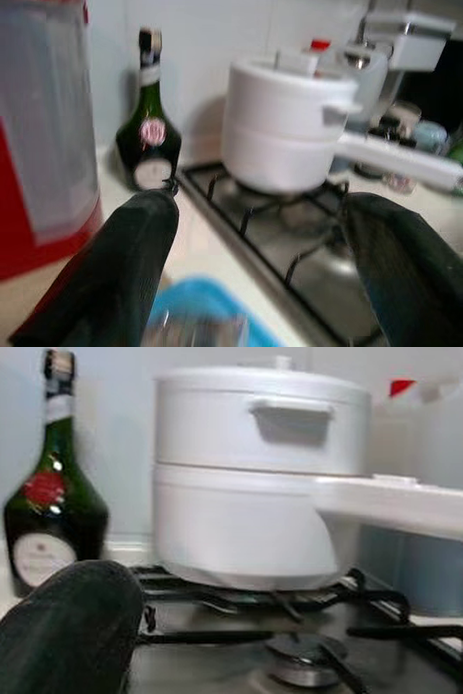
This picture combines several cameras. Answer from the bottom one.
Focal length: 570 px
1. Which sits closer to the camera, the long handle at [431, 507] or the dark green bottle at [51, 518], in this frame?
long handle
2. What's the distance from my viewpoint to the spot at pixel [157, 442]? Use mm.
488
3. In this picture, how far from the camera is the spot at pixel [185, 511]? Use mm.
452
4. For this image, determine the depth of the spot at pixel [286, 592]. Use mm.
454
